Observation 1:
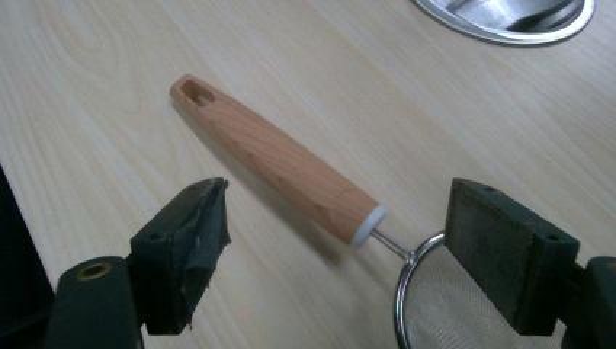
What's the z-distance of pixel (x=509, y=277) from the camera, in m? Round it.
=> 0.07m
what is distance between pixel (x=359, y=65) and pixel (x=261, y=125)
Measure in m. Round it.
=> 0.08m
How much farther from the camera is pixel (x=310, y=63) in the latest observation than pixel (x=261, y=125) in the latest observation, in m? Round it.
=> 0.04m
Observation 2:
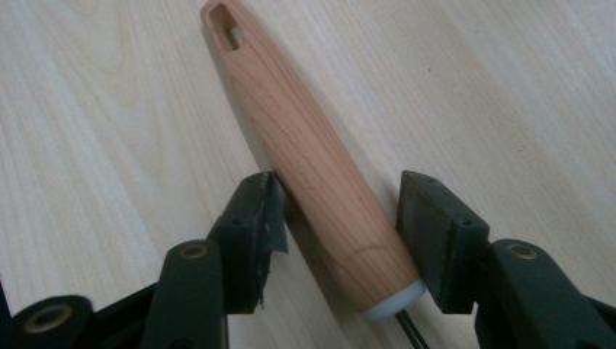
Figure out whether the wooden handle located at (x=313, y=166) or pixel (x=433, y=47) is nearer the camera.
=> the wooden handle located at (x=313, y=166)
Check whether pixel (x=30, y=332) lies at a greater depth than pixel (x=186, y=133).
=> no
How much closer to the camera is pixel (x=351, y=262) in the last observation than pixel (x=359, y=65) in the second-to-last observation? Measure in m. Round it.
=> 0.11m
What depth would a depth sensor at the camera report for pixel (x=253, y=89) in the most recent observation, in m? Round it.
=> 0.10m
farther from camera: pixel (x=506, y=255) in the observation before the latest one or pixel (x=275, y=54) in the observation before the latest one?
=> pixel (x=275, y=54) in the observation before the latest one
